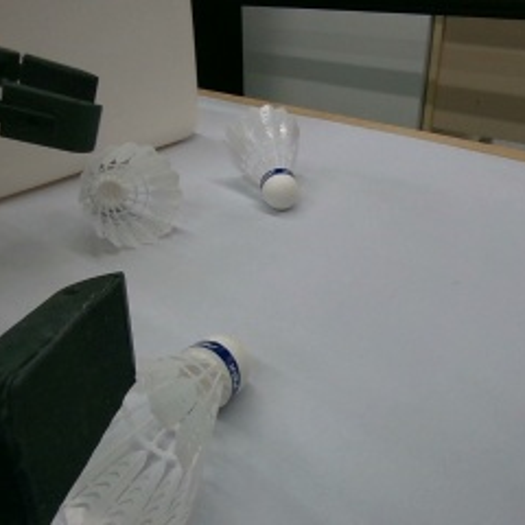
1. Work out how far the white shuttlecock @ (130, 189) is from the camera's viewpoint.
About 294 mm.
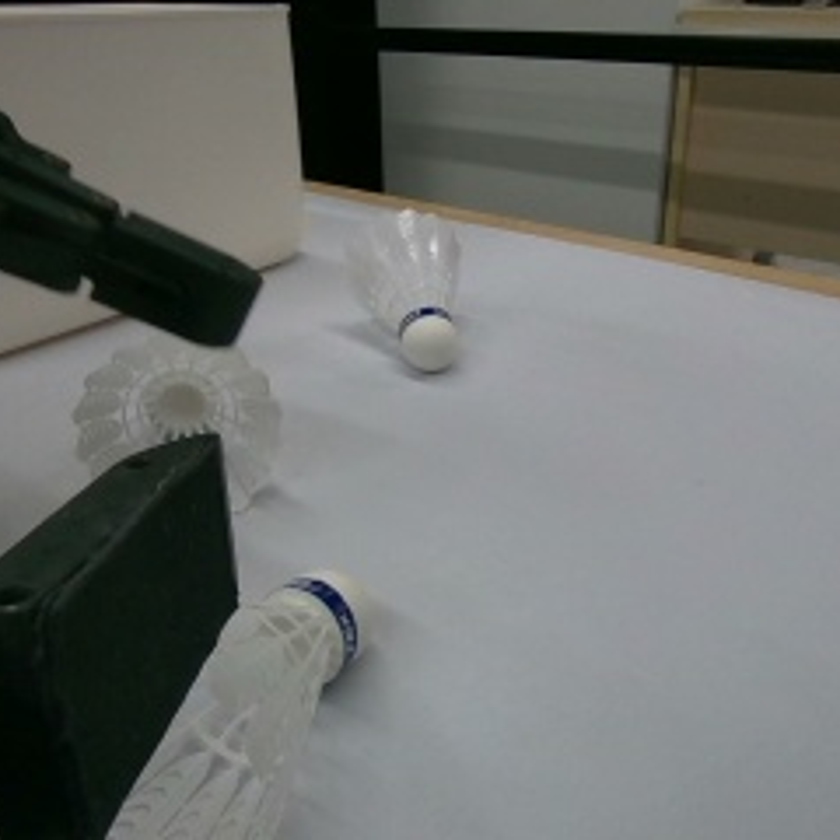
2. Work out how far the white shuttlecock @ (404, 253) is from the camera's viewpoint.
About 361 mm.
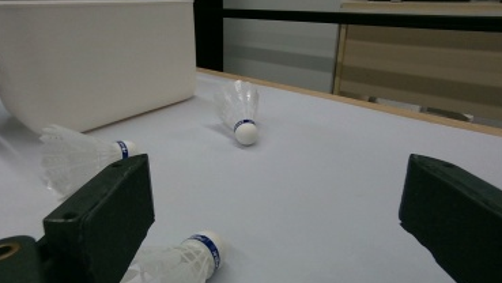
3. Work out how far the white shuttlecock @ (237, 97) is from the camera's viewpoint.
About 353 mm.
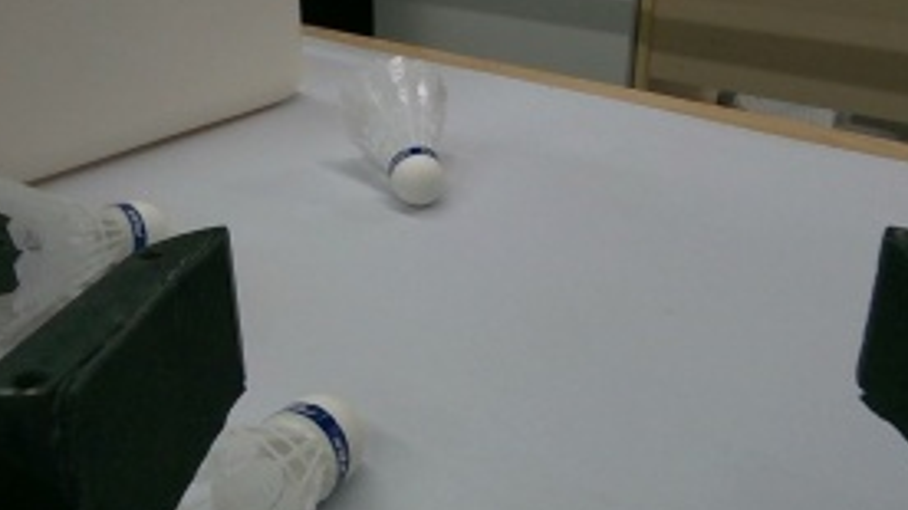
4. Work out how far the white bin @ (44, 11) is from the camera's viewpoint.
About 347 mm.
